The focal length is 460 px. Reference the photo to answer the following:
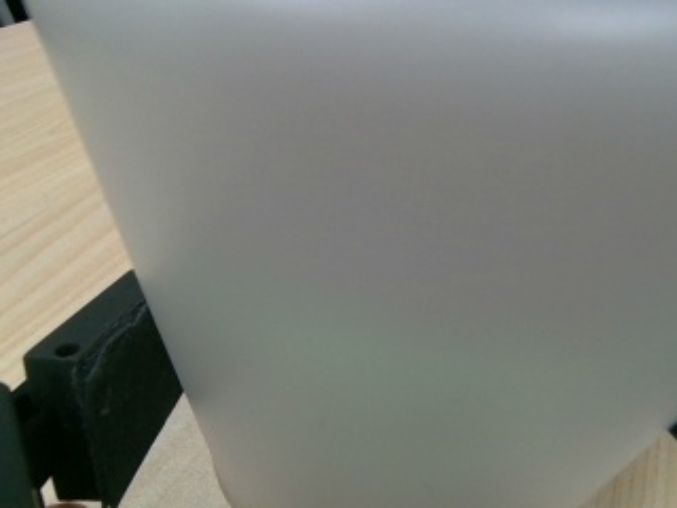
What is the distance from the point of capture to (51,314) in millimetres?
160

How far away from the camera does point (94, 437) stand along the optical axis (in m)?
0.065

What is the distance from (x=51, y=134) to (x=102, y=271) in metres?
0.117

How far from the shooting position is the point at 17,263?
0.177m

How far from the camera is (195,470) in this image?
122 millimetres

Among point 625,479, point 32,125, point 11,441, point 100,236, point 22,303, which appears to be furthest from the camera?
point 32,125

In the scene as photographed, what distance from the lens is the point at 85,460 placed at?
0.215ft

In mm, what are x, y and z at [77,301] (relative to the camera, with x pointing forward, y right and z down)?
(164, -91, 17)

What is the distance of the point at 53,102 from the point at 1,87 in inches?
1.70

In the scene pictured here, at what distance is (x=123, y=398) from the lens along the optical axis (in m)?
0.071

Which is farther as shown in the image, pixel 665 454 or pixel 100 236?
pixel 100 236

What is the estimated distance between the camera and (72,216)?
197 mm

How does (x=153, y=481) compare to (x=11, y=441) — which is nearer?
(x=11, y=441)

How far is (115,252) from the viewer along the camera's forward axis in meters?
0.182

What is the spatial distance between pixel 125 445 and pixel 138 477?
60 millimetres

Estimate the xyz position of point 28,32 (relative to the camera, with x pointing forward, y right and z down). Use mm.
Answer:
(352, -232, -166)

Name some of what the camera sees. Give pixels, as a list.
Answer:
- cylinder [462,242]
